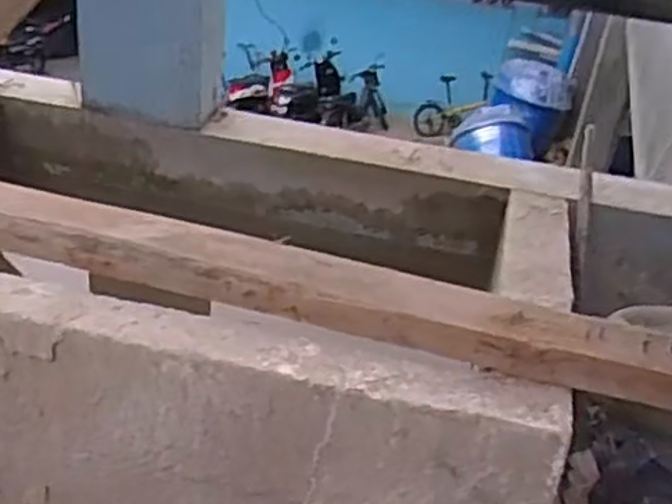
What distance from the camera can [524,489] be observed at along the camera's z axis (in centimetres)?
103.5

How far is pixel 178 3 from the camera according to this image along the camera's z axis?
1611 mm

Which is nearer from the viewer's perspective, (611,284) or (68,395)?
(68,395)

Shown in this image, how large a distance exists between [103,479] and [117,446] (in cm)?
6.6

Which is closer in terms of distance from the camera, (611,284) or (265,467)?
(265,467)

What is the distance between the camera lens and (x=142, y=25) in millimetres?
1639

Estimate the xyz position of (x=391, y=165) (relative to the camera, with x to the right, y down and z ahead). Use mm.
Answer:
(102, -160, 1697)

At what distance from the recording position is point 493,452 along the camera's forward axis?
1.033 metres

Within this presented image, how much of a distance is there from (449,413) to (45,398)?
53.3cm

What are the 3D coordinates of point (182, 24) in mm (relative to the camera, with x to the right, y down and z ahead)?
(-285, -412, 1634)

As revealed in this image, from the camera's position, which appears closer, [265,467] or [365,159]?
[265,467]

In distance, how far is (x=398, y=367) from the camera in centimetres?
108.9

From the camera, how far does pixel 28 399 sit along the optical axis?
113.0 cm

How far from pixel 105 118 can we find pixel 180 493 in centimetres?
86.1

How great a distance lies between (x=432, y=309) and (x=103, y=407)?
1.471 ft

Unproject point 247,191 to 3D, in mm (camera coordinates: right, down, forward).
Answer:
(-178, -115, 1738)

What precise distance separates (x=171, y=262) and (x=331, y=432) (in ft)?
1.025

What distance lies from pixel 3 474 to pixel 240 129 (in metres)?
0.820

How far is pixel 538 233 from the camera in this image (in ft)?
4.880

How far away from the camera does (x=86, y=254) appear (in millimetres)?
1185

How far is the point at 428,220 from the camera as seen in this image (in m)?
1.698
